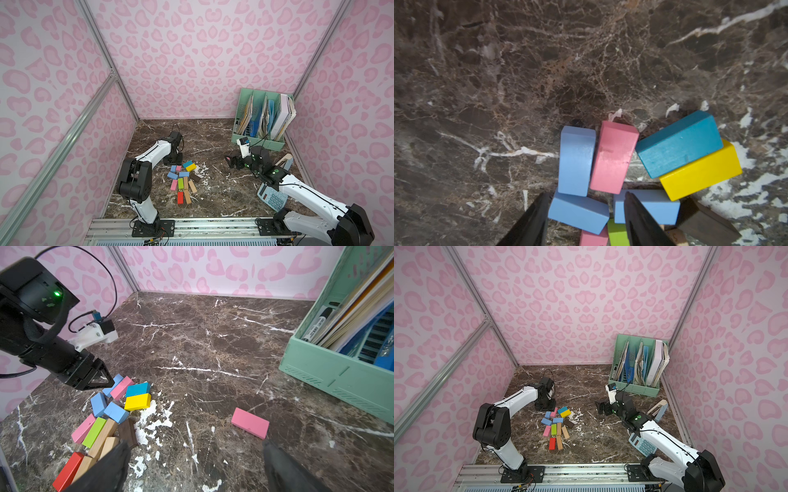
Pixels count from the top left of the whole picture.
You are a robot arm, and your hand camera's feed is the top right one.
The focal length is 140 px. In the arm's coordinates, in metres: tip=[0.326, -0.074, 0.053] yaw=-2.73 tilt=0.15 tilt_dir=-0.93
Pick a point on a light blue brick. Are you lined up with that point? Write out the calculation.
Light blue brick: at (578, 212)
Spot straight below the gripper: (588, 171)
Error right in the picture ~ -0.010 m
Error up in the picture ~ -0.048 m
Picture right, in the arm's axes = (cos(yaw), sin(yaw)) = (cos(-2.73), sin(-2.73)) = (-0.916, -0.400)
Picture up, in the arm's axes = (-sin(yaw), cos(yaw)) = (0.400, -0.916)
Move = error right * picture right + error up * picture up = -0.010 * (-0.916, -0.400) + (-0.048) * (0.400, -0.916) = (-0.010, 0.048) m
Goal = tip + move = (0.326, -0.074) + (-0.010, 0.048) = (0.316, -0.026) m
Distance to move = sqrt((-0.010)**2 + 0.048**2) = 0.049 m
Lined up (within 0.02 m)? 0.049 >= 0.02, so no
